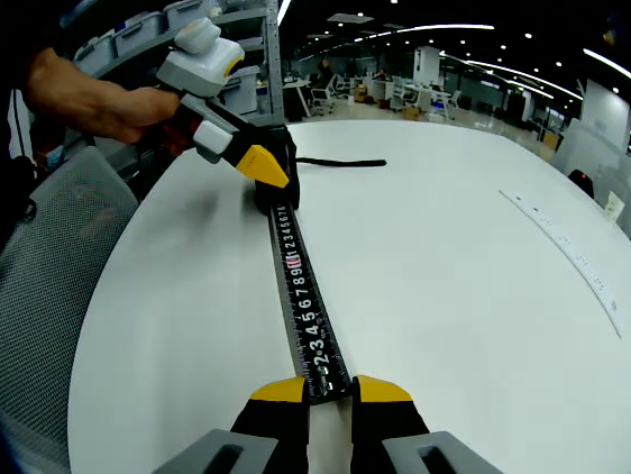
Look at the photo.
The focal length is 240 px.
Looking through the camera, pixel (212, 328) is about 14.9 cm away.
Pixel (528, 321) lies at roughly 12.8 cm from the camera.
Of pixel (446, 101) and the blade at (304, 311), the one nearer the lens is the blade at (304, 311).
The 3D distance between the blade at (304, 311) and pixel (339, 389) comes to 5.3 cm.
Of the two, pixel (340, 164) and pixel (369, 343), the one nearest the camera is pixel (369, 343).
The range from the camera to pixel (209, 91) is 18.7 cm.
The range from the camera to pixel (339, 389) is 9.8 cm.
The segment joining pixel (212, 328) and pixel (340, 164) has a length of 28.0 cm.
